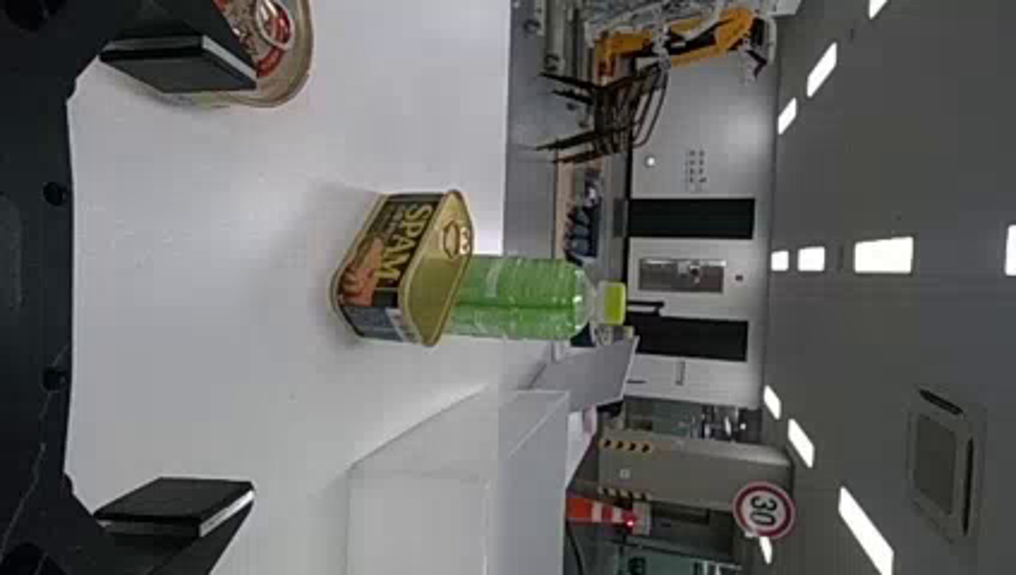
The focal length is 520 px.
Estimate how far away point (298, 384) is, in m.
0.270
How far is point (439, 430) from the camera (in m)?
0.389
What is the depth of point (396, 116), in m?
0.351
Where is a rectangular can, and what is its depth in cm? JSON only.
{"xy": [396, 281], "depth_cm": 28.2}
